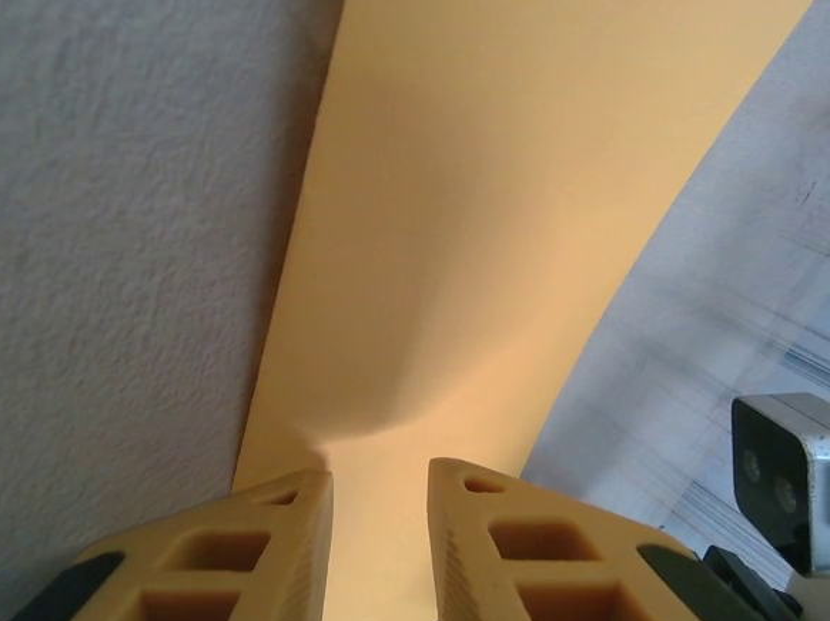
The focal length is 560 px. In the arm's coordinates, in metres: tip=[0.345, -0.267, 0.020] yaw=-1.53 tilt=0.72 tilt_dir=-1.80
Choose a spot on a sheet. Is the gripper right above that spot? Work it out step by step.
Sheet: pixel (489, 227)
Where the gripper would land: (353, 464)
Gap right in the image ≈ 0.028 m
Gap up in the image ≈ 0.038 m
Image right, in the arm's axes = (cos(yaw), sin(yaw)) = (cos(-1.53), sin(-1.53)) = (0.041, -0.999)
Image up, in the arm's axes = (-sin(yaw), cos(yaw)) = (0.999, 0.041)
Move = gap right · image right + gap up · image up = 0.028 · (0.041, -0.999) + 0.038 · (0.999, 0.041) = (0.039, -0.026) m
Target = tip + move = (0.345, -0.267) + (0.039, -0.026) = (0.384, -0.293) m
Length of the move = √(0.039² + (-0.026)²) = 0.047 m
Lined up (within 0.02 m)? 0.047 ≥ 0.02, so no
